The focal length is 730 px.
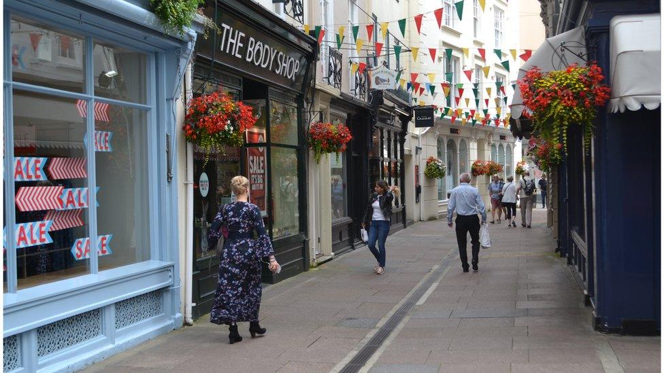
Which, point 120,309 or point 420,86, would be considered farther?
point 420,86

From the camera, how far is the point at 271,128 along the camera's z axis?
12125mm

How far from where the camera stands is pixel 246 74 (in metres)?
10.8

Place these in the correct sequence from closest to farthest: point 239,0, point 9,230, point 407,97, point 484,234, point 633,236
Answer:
point 9,230 < point 633,236 < point 239,0 < point 484,234 < point 407,97

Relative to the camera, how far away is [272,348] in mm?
7461

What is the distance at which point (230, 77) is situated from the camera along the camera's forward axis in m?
10.5

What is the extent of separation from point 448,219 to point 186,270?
19.6ft

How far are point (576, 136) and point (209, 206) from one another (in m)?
5.91

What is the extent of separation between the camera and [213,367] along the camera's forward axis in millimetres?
6711

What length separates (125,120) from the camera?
8.01 meters

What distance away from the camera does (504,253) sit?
52.9 ft

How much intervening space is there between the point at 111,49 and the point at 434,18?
2056cm

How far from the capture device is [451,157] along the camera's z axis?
3152 cm

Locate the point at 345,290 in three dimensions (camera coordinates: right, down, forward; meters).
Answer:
(0.21, 1.60, 11.26)

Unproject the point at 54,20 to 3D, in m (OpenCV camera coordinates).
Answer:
(-2.51, -1.51, 6.64)

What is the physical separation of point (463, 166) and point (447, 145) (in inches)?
72.1

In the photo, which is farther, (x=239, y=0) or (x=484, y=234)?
(x=484, y=234)

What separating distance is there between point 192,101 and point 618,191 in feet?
15.9

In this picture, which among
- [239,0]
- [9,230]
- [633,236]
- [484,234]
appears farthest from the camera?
[484,234]

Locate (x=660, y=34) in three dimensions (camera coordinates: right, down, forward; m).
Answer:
(2.99, -1.38, 6.68)

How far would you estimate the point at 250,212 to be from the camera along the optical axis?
766 cm

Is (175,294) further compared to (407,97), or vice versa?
(407,97)

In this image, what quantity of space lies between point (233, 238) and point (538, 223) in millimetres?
19649
